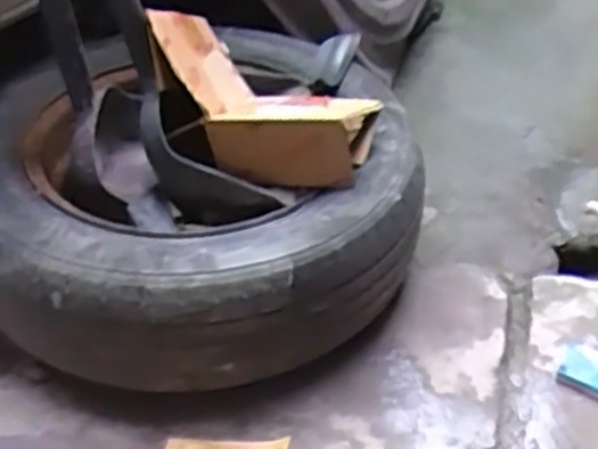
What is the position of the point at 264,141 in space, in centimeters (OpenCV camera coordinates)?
(-3.7, -9.0, 92.3)

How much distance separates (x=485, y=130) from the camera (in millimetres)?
1398

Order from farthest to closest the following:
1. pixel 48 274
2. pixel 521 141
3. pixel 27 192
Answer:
pixel 521 141 → pixel 27 192 → pixel 48 274

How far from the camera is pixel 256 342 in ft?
2.933

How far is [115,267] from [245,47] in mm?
487

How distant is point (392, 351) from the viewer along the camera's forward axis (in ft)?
3.305

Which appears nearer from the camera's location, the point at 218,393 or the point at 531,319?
the point at 218,393

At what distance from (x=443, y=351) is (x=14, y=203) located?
0.524 meters

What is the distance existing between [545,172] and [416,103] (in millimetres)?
248

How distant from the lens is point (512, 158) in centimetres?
135.2

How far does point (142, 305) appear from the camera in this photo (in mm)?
845

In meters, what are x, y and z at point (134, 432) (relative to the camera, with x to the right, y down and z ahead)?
(-0.185, 0.235, 0.949)

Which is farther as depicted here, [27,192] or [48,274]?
[27,192]

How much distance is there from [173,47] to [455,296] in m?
0.468

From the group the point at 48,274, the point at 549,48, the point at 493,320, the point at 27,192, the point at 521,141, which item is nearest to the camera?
the point at 48,274

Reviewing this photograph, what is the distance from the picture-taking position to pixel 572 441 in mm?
917

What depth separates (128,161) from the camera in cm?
119.7

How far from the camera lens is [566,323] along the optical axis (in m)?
1.045

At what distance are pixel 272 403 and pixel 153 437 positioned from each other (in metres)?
0.138

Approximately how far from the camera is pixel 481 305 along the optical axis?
1074 mm

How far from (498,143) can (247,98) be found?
1.627ft

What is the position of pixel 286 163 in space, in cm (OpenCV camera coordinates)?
(-1.4, -6.9, 96.0)

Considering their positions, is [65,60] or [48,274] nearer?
[48,274]
